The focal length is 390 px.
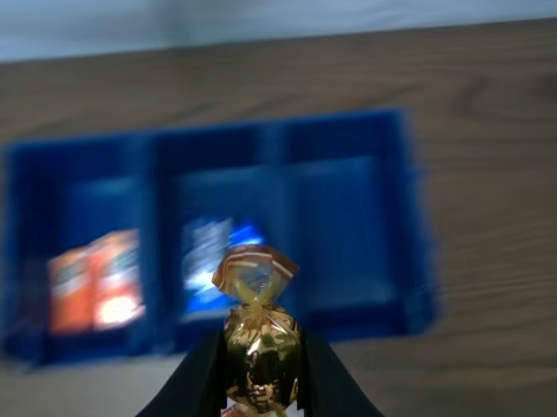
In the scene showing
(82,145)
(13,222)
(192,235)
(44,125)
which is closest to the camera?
(13,222)

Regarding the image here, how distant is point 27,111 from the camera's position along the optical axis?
37.5 centimetres

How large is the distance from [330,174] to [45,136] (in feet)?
0.908

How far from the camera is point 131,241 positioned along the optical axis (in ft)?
1.034

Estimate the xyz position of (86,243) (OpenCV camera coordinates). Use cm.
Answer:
(-16.3, 3.0, 32.5)

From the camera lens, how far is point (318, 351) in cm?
8.1

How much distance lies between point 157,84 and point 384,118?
0.747ft

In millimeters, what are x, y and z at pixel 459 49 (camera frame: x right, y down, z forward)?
(188, -166, 406)

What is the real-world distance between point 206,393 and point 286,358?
0.073 ft

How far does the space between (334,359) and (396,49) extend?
397mm

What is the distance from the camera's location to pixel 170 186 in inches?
13.03

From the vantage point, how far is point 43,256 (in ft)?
0.964

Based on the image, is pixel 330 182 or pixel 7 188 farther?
pixel 330 182

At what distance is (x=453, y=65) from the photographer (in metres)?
0.401

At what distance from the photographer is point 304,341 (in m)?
0.087

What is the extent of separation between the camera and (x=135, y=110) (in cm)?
37.8

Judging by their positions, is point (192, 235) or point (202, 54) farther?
point (202, 54)
